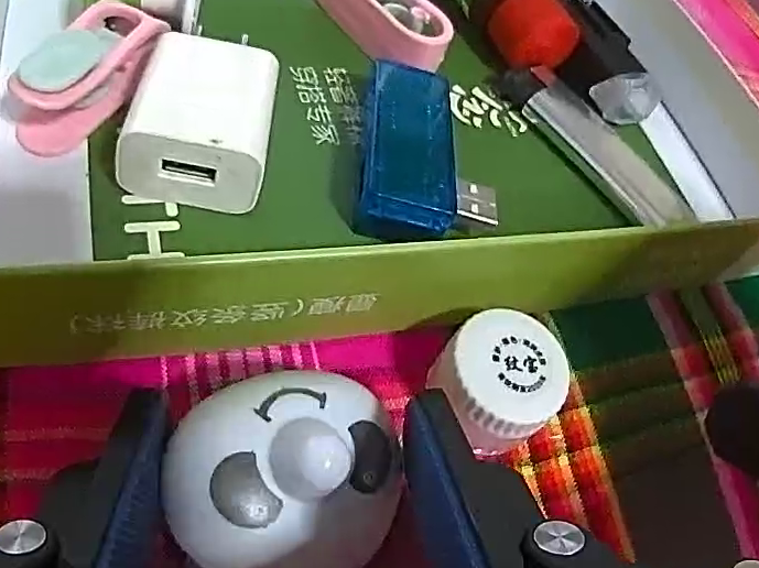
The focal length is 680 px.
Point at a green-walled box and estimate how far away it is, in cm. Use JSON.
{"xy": [61, 297], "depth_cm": 10.8}
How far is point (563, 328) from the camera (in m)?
0.160
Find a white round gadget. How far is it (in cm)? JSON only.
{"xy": [281, 476], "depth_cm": 10.3}
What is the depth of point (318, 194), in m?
0.167
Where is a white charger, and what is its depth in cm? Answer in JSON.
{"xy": [195, 133], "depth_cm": 14.3}
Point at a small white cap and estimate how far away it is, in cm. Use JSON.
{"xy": [501, 371], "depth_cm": 12.7}
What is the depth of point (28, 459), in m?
0.116
